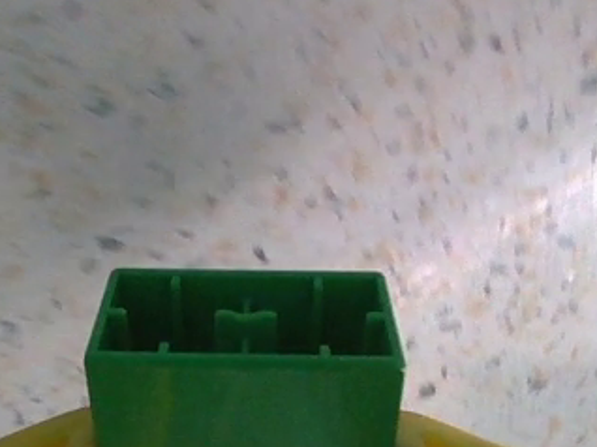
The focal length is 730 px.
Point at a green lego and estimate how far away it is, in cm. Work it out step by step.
Position in the image: (244, 387)
Edges: (95, 429), (395, 434)
Span in the image = √((395 - 95)² + (434 - 429)²) = 300 px
Physical span ≈ 3.2 cm
Depth = focal length · physical span / span in the image = 730 · 3.2 / 300 = 7.8 cm
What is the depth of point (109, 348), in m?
0.079
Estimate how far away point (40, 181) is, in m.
0.137
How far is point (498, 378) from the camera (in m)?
0.156
